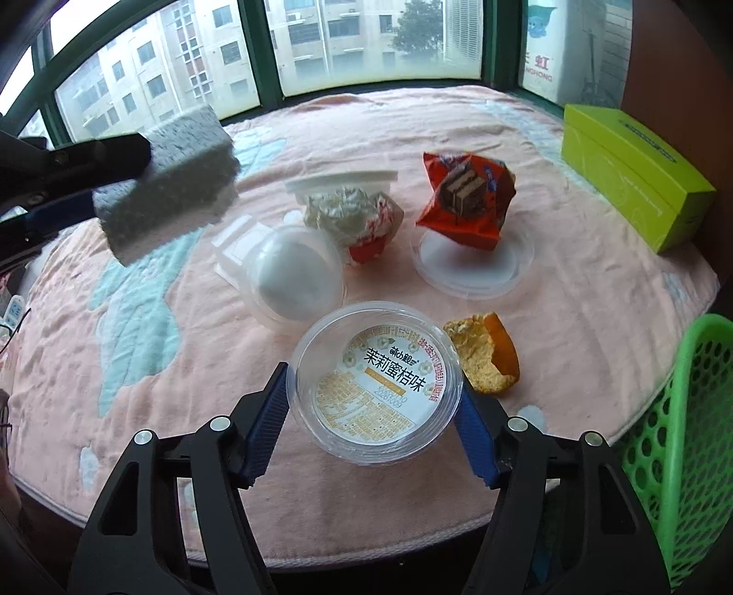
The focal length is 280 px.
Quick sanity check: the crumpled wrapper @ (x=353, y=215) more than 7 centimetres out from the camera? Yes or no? Yes
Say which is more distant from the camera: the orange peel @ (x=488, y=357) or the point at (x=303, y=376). orange peel @ (x=488, y=357)
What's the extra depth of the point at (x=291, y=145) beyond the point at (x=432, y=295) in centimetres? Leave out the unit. 18.7
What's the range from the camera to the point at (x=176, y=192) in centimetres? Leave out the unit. 8.2
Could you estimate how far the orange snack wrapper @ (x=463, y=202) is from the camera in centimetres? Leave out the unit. 18.5
